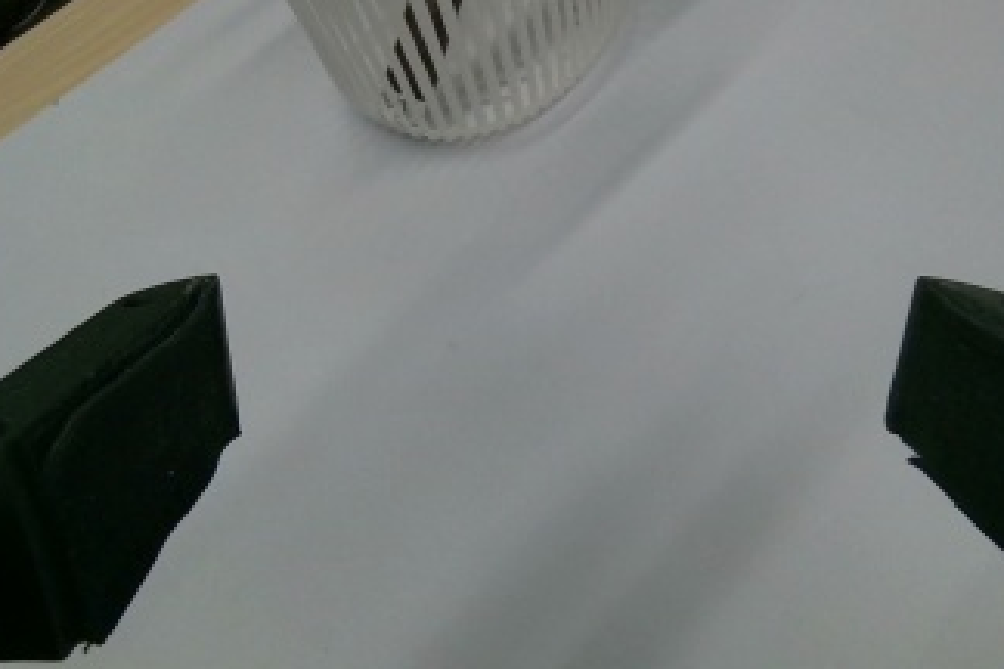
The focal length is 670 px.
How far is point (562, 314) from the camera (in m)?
0.22
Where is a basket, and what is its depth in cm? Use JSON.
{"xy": [463, 23], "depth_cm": 20.1}
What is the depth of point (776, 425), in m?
0.19
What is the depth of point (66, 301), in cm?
25.0
